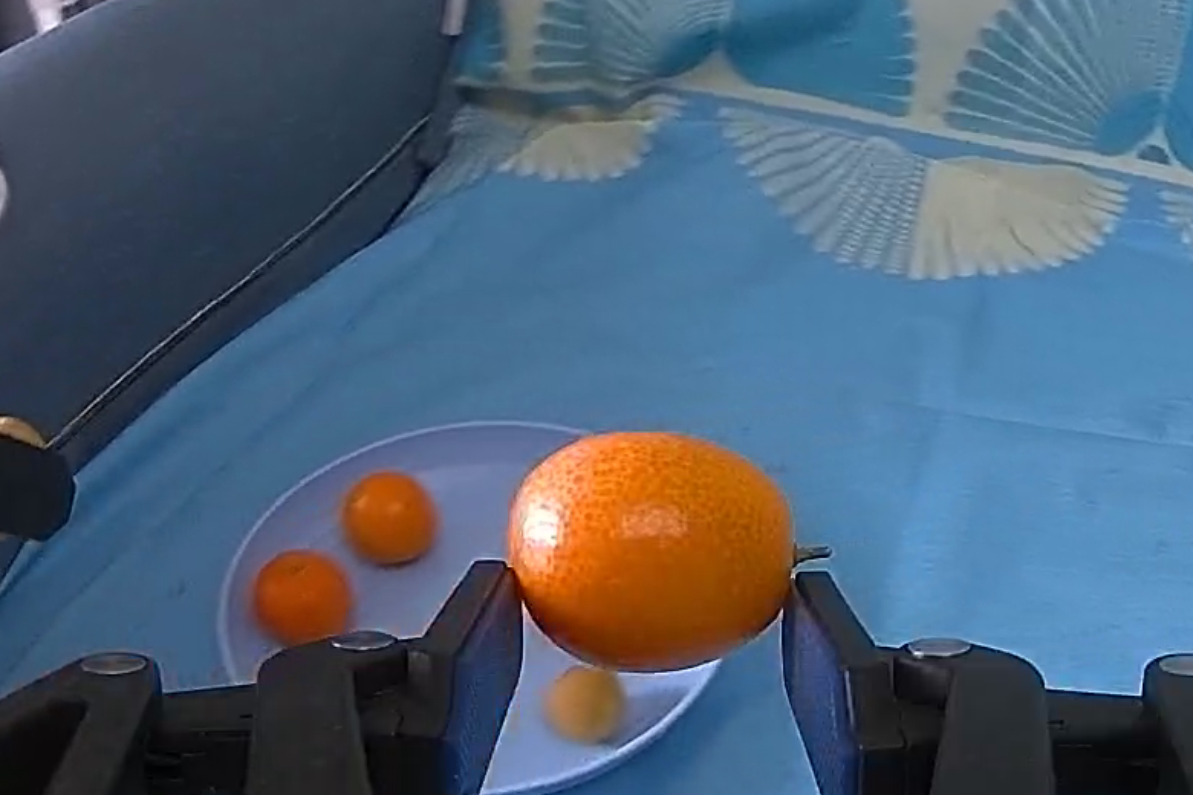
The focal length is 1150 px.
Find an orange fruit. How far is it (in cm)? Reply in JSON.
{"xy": [646, 546], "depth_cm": 12.7}
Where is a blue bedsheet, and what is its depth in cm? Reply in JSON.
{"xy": [1095, 464], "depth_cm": 49.1}
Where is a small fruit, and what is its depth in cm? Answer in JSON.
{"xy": [297, 595], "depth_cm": 40.2}
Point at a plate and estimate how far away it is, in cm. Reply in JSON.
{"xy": [476, 464], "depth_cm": 48.7}
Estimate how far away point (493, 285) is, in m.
0.623
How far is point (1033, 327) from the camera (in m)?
0.580
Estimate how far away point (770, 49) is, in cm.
73.9
